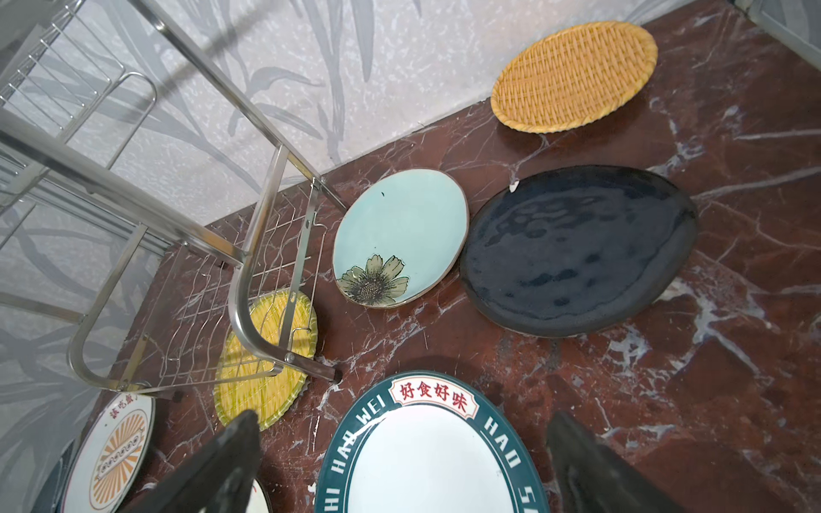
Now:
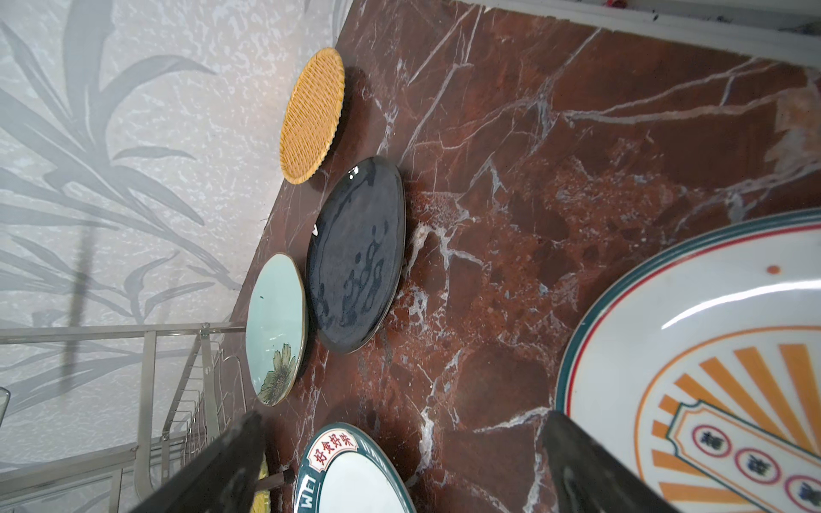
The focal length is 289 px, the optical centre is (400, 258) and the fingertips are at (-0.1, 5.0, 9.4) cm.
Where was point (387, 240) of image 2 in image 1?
[626, 265]
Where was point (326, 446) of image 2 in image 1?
[424, 388]
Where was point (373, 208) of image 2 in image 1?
[621, 223]
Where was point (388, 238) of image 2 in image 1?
[628, 264]
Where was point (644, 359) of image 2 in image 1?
out of view
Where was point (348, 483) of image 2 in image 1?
[426, 435]
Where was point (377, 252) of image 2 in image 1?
[601, 266]
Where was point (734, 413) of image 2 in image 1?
out of view
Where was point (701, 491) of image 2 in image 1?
out of view
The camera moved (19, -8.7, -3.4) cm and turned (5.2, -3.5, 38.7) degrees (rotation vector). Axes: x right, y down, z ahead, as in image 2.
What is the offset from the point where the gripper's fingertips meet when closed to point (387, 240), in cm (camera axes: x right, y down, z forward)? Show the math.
Same point in image 1: (626, 265)
Lens distortion: small
Corrected for the turn = (626, 265) rotated by (-5.2, 3.5, -38.7) degrees = (611, 137)
Shift in x = 611 - 387 = 224 px
Pixels from centre = 611 - 400 = 211 px
Depth = (focal length * move right - pixels from centre * move ahead) / shift = (289 * 19 - 211 * (-3.4)) / 224 = (5491 - (-717.4)) / 224 = 6208.4 / 224 = 27.7 cm
Right of the camera = (x - centre x) * depth / focal length = (387 - 400) * 27.7 / 289 = -1.2 cm
Down from the camera = (y - centre y) * depth / focal length = (240 - 258) * 27.7 / 289 = -1.7 cm
Offset = (right, down, depth) - fingertips = (-1.2, -1.7, 27.7) - (-0.1, 5.0, 9.4) = (-1.1, -6.7, 18.3) cm
Would closing now pinch that exact spot? no
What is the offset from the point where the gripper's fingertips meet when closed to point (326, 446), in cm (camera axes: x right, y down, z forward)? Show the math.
Same point in image 1: (424, 388)
Lens distortion: small
Corrected for the turn = (424, 388) rotated by (-5.2, 3.5, -38.7) degrees = (531, 368)
Shift in x = 531 - 326 = 205 px
Pixels from centre = 531 - 400 = 131 px
Depth = (focal length * move right - pixels from centre * move ahead) / shift = (289 * 19 - 131 * (-3.4)) / 205 = (5491 - (-445.4)) / 205 = 5936.4 / 205 = 29.0 cm
Right of the camera: about -7.3 cm
Down from the camera: about 17.6 cm
Offset = (right, down, depth) - fingertips = (-7.3, 17.6, 29.0) - (-0.1, 5.0, 9.4) = (-7.2, 12.6, 19.6) cm
Would closing now pinch that exact spot? no
